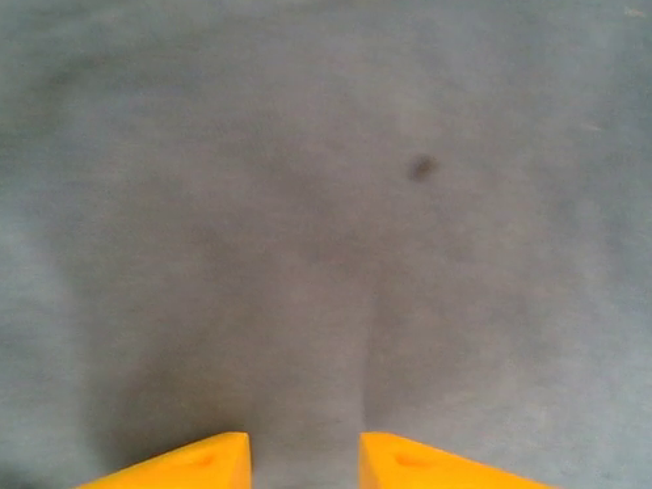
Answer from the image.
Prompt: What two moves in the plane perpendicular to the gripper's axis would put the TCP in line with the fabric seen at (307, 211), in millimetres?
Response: 1 millimeter to the right; 43 millimeters up.

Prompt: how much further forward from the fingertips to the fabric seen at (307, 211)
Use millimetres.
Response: 12 millimeters.

